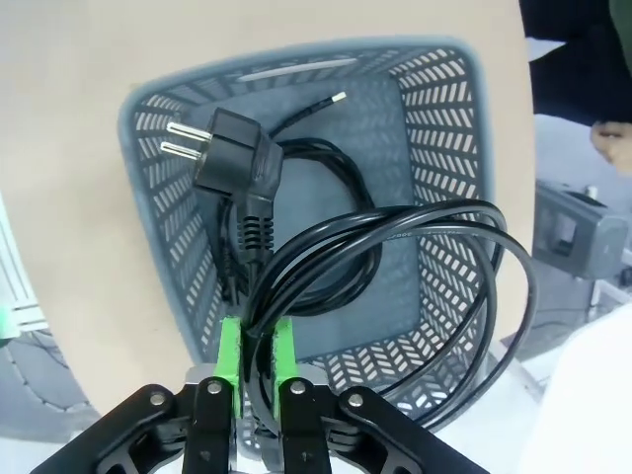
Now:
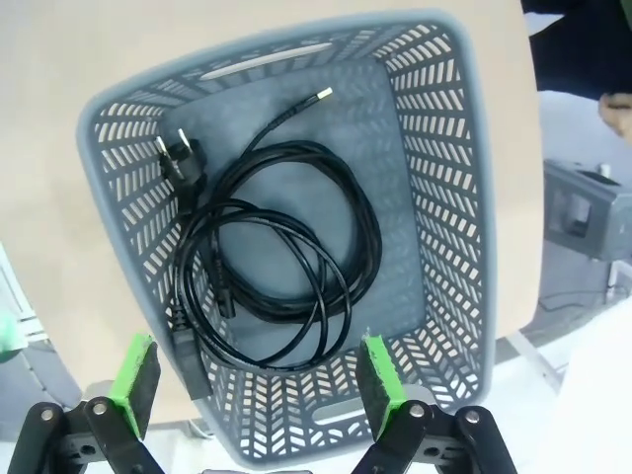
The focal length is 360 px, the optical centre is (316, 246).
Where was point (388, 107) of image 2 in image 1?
[398, 120]
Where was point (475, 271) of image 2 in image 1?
[473, 273]
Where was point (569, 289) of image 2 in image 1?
[552, 307]
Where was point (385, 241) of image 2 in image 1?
[386, 246]
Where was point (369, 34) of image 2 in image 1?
[393, 53]
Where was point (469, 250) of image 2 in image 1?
[468, 254]
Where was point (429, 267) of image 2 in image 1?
[426, 271]
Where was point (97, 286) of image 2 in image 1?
[105, 275]
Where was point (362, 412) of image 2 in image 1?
hidden
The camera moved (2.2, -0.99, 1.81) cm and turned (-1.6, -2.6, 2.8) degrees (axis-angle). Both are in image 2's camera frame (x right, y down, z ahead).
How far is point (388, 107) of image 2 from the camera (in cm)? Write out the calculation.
In image 1: (398, 120)
Lens distortion: too large to triangulate
Estimated depth ≈ 29.1 cm
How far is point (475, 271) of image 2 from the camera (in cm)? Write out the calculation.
In image 1: (473, 273)
Lens distortion: too large to triangulate
Estimated depth ≈ 24.0 cm
